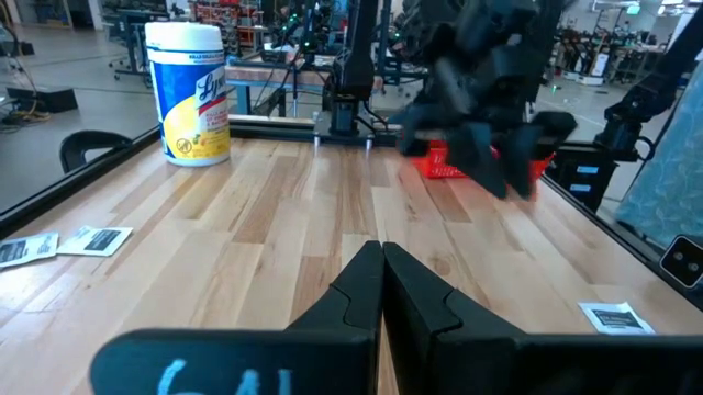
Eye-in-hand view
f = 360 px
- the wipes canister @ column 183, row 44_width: 0.10 meters
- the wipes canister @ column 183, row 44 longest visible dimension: 0.21 meters
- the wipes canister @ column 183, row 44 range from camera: 0.50 meters
